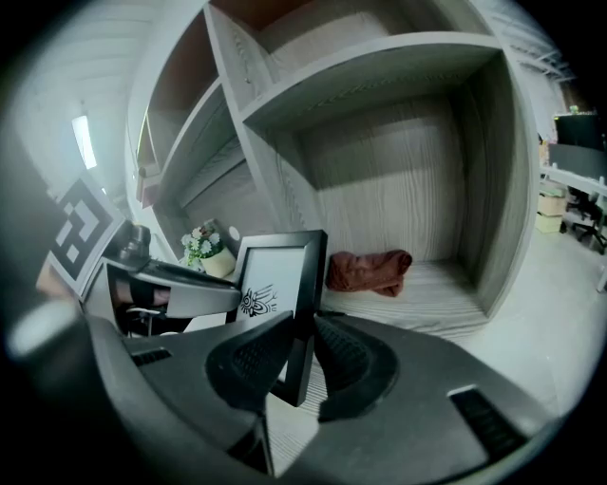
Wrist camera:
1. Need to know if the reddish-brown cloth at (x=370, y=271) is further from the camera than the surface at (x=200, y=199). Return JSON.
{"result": false}
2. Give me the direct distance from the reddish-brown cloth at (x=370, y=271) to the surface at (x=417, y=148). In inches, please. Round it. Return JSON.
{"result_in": 8}
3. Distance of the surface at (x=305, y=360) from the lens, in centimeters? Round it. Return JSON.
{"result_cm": 10}
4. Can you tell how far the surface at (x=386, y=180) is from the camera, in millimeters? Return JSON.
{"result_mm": 196}
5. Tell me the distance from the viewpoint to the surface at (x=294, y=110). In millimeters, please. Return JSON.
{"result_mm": 121}
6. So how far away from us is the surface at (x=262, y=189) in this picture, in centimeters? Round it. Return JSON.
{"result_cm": 14}
